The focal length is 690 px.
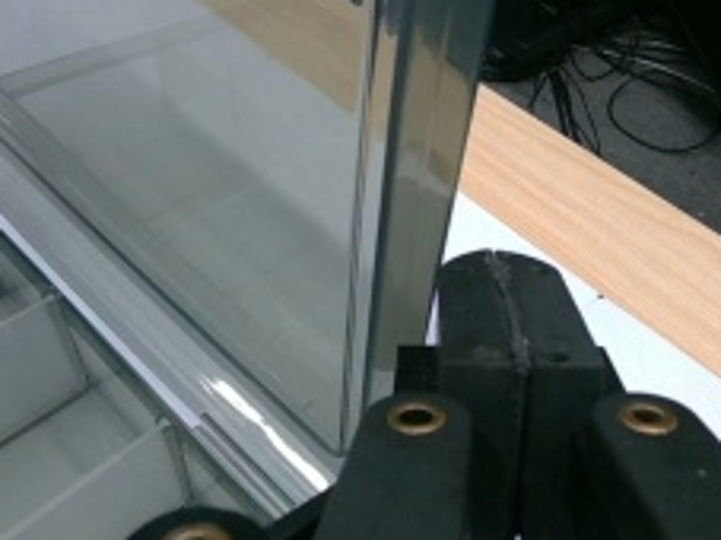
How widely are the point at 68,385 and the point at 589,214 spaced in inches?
8.88

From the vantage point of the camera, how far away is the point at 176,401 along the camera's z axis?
163 mm

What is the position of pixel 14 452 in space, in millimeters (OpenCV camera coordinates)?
(-92, 49, 195)

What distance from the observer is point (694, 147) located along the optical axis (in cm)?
143.1

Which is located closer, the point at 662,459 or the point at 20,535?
the point at 662,459

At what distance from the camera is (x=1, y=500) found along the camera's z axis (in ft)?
0.611

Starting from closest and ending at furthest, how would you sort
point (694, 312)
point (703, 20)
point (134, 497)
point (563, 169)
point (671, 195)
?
point (134, 497), point (694, 312), point (563, 169), point (671, 195), point (703, 20)

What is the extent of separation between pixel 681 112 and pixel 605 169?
1361 mm

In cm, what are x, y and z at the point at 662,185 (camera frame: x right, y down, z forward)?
(61.1, -17.1, 133.7)

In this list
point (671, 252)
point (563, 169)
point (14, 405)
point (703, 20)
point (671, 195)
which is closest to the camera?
point (14, 405)

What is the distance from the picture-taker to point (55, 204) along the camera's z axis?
207 millimetres

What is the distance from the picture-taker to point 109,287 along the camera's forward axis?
0.185 meters

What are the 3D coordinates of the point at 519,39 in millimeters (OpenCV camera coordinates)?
(347, -500, 1466)

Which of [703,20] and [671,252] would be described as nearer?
[671,252]

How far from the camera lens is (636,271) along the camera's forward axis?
0.946ft

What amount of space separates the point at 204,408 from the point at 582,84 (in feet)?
5.186

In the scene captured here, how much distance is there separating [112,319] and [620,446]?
0.142 metres

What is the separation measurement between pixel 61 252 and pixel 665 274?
0.764 ft

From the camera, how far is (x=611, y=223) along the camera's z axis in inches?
12.14

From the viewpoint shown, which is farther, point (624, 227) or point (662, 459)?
point (624, 227)

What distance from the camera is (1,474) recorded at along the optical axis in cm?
19.1

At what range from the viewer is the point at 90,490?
150mm

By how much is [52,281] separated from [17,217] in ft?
0.083
